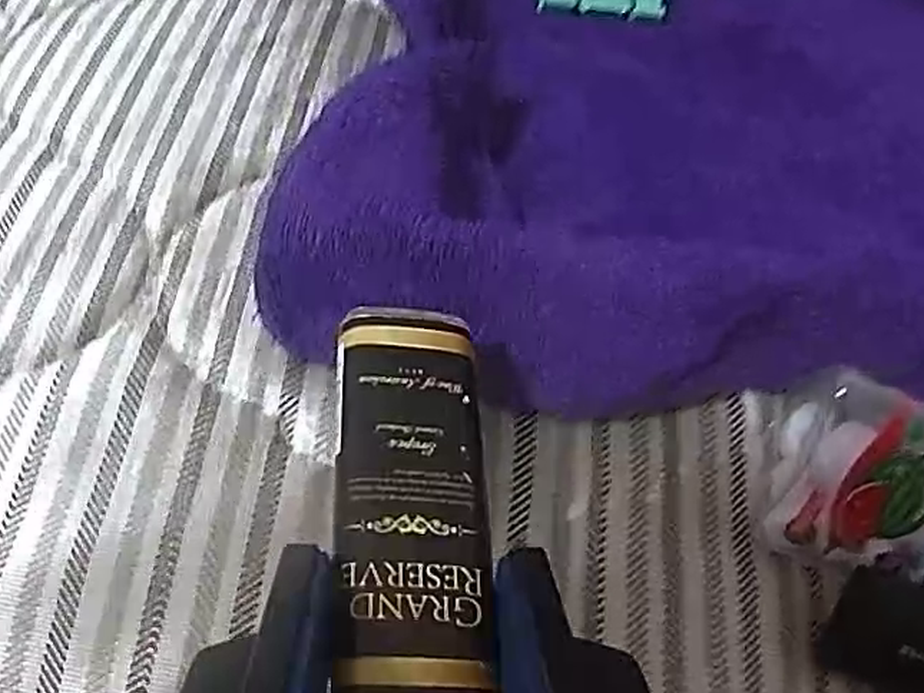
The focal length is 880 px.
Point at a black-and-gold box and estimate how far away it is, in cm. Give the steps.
Pixel: (411, 546)
Opposite edges: (332, 559), (490, 554)
Apparent size = sqrt((490 - 332)**2 + (559 - 554)**2) = 158 px
Physical size ~ 2.2 cm
Distance from the camera = focal length * physical size / apparent size = 880 * 2.2 / 158 = 12.3 cm
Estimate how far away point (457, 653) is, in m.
0.111
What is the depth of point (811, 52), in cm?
26.7
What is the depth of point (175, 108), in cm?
22.6
